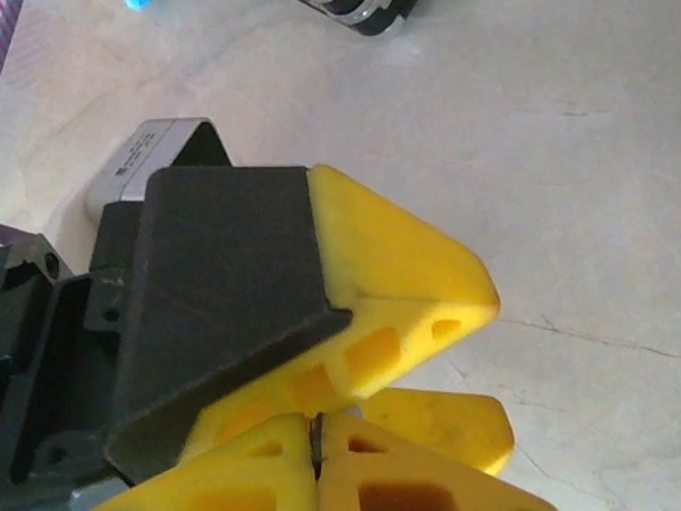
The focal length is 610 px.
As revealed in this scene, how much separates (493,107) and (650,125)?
0.195 ft

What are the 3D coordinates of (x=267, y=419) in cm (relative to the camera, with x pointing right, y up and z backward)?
(-1.1, -2.4, -9.2)

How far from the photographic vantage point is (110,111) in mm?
414

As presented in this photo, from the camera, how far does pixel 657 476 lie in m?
0.202

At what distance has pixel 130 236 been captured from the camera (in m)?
0.117

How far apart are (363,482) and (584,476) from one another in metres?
0.169

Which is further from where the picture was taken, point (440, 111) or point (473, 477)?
point (440, 111)

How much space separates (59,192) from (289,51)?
0.229m

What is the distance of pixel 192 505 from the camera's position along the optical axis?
7.0cm

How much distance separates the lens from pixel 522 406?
22.8 cm

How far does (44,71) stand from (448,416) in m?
0.467

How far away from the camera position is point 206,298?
0.301 ft

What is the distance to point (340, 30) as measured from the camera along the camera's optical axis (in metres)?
0.299

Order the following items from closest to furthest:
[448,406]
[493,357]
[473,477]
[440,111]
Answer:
1. [473,477]
2. [448,406]
3. [493,357]
4. [440,111]

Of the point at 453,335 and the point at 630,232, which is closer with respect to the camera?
the point at 453,335

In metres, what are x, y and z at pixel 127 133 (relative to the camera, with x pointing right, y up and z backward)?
(-0.144, 0.082, -0.398)

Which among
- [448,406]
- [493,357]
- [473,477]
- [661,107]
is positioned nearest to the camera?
[473,477]

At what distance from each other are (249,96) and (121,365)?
0.879ft

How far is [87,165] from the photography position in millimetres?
424

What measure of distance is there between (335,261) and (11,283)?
0.233 feet

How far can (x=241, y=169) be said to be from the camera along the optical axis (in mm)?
113

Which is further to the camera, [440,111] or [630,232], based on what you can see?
[440,111]

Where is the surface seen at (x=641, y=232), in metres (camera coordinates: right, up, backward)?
(0.102, 0.008, -0.211)
